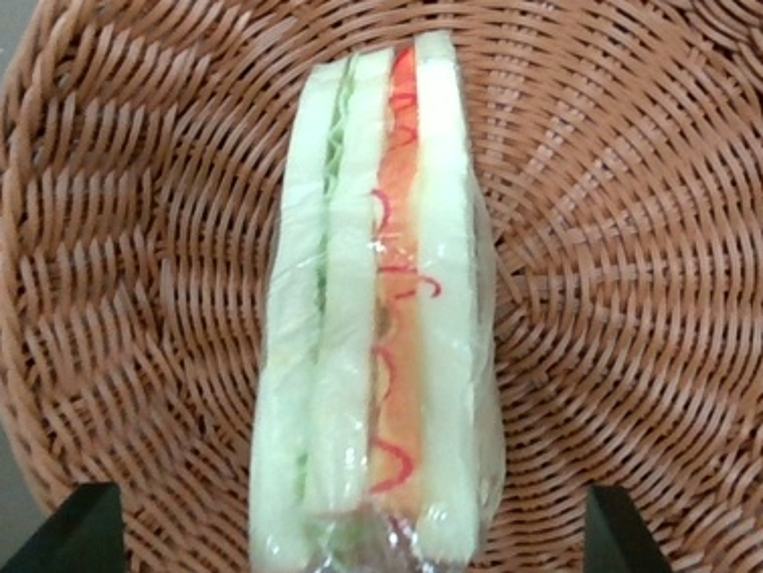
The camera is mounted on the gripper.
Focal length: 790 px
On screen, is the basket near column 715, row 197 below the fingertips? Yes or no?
no
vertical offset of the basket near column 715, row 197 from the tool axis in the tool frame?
up 5.3 cm
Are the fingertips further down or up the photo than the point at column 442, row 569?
up
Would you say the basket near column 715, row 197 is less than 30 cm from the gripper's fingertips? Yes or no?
yes
